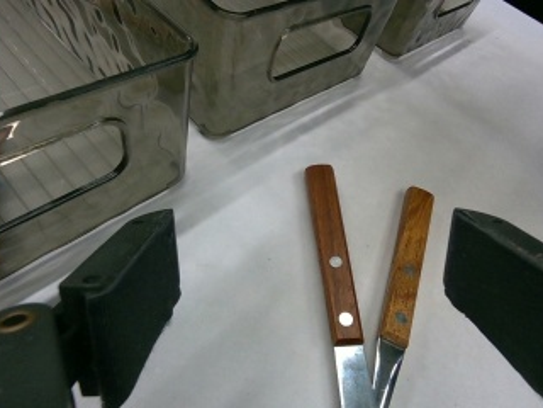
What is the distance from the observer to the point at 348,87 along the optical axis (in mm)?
275

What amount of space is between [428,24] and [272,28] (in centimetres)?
19.6

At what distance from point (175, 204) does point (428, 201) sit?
14.1 cm

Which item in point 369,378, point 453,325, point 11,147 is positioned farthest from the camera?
point 453,325

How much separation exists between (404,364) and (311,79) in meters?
0.172

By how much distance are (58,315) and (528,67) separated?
45.5 centimetres

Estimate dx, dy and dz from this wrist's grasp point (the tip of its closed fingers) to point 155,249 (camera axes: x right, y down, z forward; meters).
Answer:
(-0.039, 0.002, -0.030)

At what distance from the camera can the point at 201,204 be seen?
188mm

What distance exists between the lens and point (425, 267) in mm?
196

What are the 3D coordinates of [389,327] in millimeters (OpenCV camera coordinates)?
(51, 54, 159)

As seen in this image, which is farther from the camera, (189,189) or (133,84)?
(189,189)

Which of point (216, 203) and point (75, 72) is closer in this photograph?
point (216, 203)

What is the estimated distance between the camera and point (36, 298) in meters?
0.147

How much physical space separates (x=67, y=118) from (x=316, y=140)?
15.2 cm

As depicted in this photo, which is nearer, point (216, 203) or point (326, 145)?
point (216, 203)

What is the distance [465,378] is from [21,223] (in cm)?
19.5

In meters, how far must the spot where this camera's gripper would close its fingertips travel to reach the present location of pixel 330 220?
0.075

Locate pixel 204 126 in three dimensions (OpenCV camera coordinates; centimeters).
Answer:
(-3.8, -4.4, 21.1)

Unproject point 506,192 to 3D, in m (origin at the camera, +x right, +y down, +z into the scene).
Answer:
(0.161, -0.008, 0.246)

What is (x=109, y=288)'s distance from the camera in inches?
2.55

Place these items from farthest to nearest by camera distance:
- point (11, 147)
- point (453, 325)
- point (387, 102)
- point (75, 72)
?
1. point (387, 102)
2. point (75, 72)
3. point (453, 325)
4. point (11, 147)

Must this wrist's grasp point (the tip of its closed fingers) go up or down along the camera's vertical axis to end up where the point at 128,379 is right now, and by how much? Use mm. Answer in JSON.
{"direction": "down", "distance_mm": 27}

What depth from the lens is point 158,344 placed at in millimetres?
147

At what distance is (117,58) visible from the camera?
0.187m

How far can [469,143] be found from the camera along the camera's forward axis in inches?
10.59

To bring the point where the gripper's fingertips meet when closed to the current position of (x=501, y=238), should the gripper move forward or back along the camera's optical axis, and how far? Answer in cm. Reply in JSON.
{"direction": "back", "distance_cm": 3.6}

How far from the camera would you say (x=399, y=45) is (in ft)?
0.990
